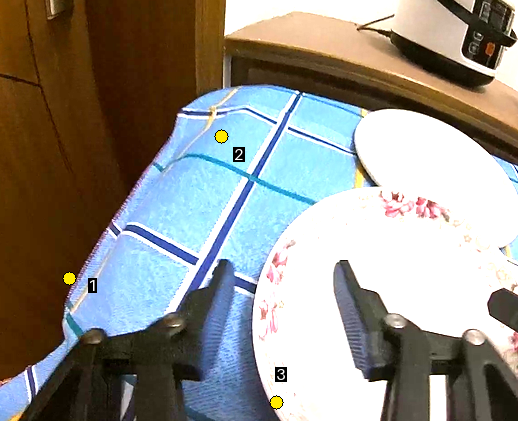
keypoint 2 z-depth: 234mm
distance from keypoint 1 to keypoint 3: 509mm
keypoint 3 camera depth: 88mm
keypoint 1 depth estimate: 433mm
